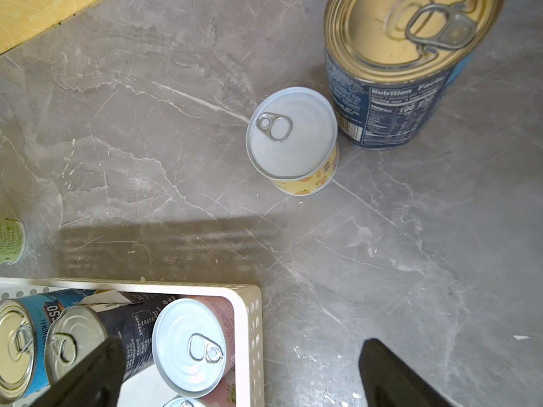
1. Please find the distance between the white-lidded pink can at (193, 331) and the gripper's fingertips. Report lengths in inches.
The fingertips are 6 inches from the white-lidded pink can at (193, 331).
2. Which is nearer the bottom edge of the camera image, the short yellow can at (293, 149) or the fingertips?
The fingertips are closer to the bottom edge than the short yellow can at (293, 149).
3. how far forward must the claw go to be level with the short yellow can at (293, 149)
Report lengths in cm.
Roughly 15 centimetres ahead of the tips.
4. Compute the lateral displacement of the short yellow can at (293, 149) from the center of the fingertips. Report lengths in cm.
Roughly 5 centimetres right.
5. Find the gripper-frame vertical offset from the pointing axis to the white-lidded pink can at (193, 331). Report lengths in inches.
The up/down offset of the white-lidded pink can at (193, 331) from the tool axis, in gripper coordinates, is 4 inches down.
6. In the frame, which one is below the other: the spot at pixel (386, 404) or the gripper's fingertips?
In the frame, the spot at pixel (386, 404) is below the gripper's fingertips.
